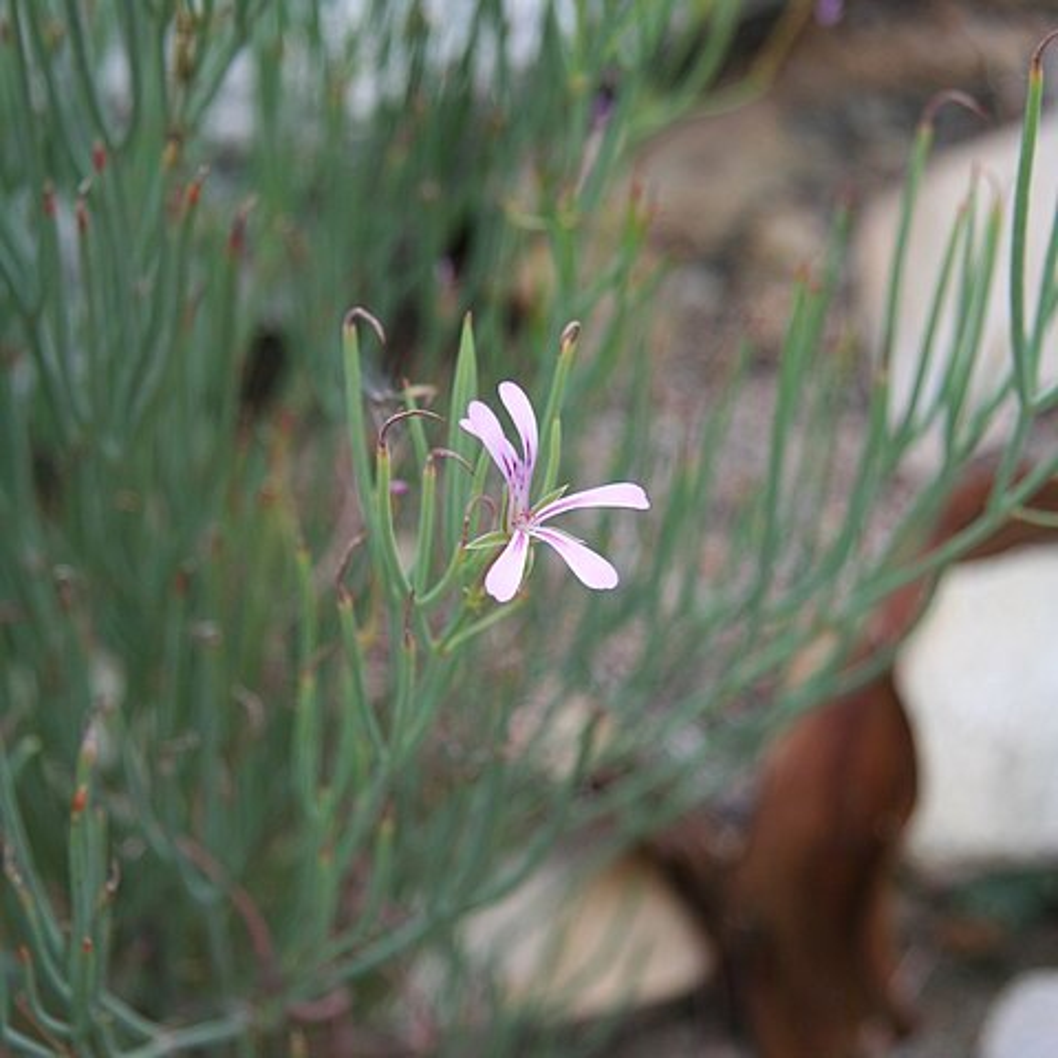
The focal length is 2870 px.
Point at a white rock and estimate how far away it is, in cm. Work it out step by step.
Pixel: (589, 940)
Endpoints: (463, 940), (704, 942)
Apparent size = sqrt((704 - 463)^2 + (942 - 940)^2) = 241 px
True size ≈ 6.9 cm
Depth = focal length * true size / apparent size = 2870 * 6.9 / 241 = 82.2 cm
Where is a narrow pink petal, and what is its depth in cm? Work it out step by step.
Pixel: (596, 499)
Endpoints: (536, 512), (644, 492)
Apparent size = sqrt((644 - 536)^2 + (512 - 492)^2) = 110 px
True size ≈ 1.5 cm
Depth = focal length * true size / apparent size = 2870 * 1.5 / 110 = 39.1 cm
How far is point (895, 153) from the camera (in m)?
1.158
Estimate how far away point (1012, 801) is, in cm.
84.6
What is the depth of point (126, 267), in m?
0.573
